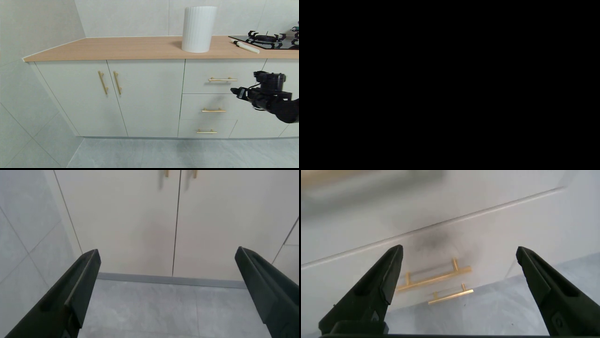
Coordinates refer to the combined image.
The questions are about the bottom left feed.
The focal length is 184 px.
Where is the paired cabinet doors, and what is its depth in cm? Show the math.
Pixel: (172, 215)
Endpoints: (71, 219), (295, 219)
Span in pixels = 295 - 71 = 224 px
Physical span: about 81.7 cm
Depth = focal length * physical span / span in pixels = 184 * 81.7 / 224 = 67.1 cm
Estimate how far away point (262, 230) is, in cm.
67.1
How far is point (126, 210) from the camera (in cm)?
66.4
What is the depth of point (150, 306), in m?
0.909
